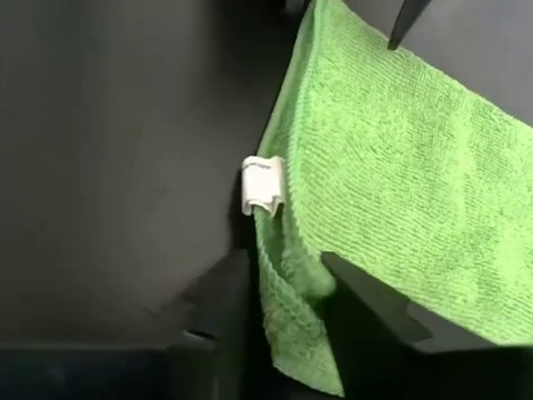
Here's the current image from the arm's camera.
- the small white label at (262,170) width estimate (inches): 0.5
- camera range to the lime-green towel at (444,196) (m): 0.149
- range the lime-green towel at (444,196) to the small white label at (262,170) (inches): 3.3
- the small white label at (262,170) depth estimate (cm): 11.9
